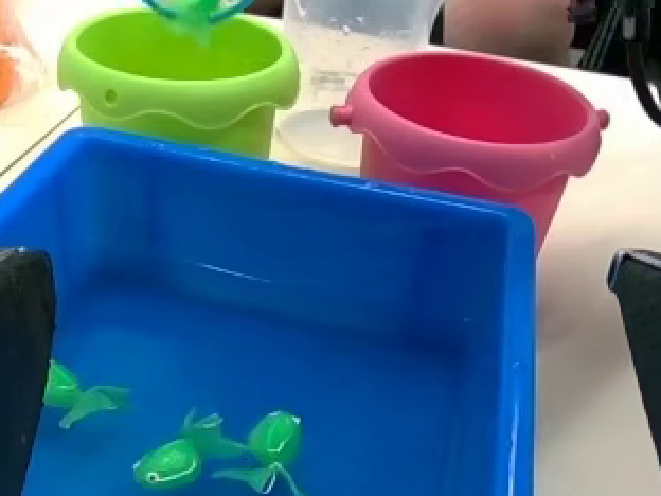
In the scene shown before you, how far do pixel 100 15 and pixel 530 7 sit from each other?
1.895ft

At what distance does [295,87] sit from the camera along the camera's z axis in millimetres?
386

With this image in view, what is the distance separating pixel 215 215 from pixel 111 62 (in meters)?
0.126

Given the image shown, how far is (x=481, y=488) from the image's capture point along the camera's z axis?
217 mm

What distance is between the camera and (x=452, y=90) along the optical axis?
399mm

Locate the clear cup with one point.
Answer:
(361, 1)

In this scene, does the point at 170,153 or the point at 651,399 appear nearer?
the point at 651,399

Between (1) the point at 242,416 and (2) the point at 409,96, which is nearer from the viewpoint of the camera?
(1) the point at 242,416

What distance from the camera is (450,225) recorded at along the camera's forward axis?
0.314m

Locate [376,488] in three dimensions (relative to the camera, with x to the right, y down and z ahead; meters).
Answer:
(0.015, 0.079, 0.270)

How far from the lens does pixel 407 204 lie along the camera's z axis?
315 mm

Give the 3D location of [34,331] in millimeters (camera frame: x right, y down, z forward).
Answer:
(-32, 9, 87)

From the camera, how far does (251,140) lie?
0.376 metres

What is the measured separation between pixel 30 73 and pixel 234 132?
0.773 feet

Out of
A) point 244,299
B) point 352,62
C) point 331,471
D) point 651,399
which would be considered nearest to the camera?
point 651,399

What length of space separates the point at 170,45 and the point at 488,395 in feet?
0.870

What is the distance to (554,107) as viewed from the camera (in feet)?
1.206

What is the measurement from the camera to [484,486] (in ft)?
0.705
